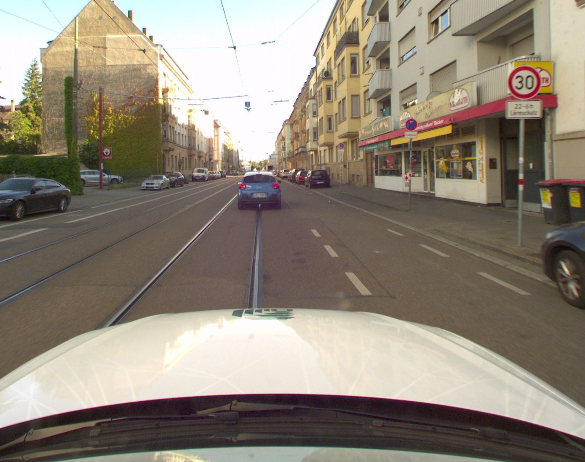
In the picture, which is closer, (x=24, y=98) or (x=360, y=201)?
(x=360, y=201)

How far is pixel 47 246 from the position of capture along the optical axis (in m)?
7.91

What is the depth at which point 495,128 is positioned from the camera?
506 inches

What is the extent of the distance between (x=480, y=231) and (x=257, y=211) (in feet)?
26.5

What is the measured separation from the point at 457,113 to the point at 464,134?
3.10 m

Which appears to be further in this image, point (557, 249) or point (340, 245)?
point (340, 245)

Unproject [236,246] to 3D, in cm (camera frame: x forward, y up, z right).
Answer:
(779, -30, -119)

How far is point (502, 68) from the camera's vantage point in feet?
35.6

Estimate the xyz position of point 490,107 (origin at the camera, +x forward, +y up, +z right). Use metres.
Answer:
(10.56, 3.45, 5.50)

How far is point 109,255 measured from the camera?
697cm

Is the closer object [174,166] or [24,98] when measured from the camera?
[174,166]

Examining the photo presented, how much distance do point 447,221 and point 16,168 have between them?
948 inches

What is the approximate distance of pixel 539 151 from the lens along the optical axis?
11.3m

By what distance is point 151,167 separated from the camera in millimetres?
43491

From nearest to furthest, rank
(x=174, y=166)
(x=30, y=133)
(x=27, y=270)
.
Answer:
(x=27, y=270), (x=174, y=166), (x=30, y=133)

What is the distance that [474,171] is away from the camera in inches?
553

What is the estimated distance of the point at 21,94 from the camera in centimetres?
6707

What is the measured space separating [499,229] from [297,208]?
7575mm

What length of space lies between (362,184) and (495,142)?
15.5 metres

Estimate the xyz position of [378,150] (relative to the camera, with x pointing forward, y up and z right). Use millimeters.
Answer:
(24278, 5192, 5476)

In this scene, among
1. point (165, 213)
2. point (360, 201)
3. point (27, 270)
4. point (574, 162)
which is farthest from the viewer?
point (360, 201)

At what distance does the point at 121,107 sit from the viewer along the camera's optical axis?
42271 mm

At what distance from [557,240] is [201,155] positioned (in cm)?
7024
